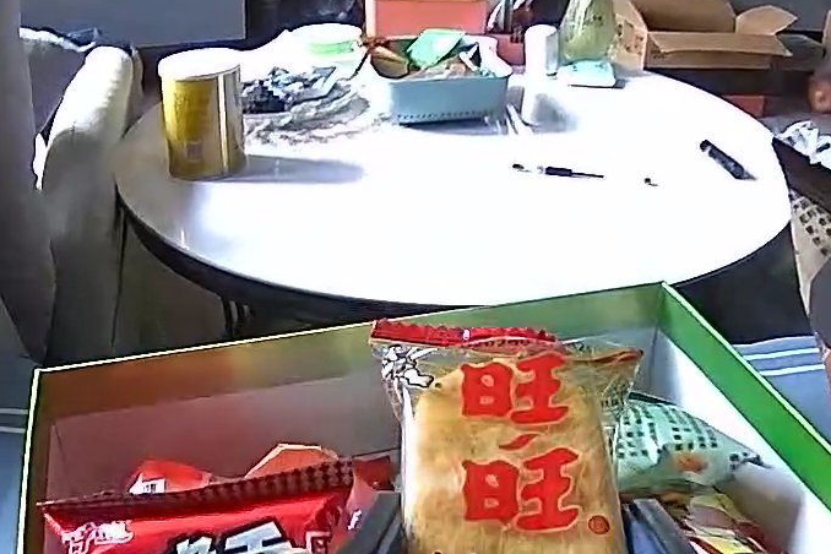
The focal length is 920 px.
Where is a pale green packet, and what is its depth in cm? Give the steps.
Location: (675, 447)
Endpoints: (683, 409), (683, 493)
Span in pixels = 493 - 409 = 84 px
Physical span: about 3.0 cm
Depth = focal length * physical span / span in pixels = 920 * 3.0 / 84 = 32.9 cm
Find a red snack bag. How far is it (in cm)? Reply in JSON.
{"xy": [191, 527], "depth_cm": 23.8}
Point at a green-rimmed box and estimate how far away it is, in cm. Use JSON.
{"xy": [755, 380], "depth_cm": 34.9}
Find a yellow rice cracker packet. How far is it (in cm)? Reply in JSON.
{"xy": [516, 539], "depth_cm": 13.2}
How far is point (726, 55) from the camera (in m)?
2.22
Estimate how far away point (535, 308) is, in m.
0.39
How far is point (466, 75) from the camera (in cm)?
101.5
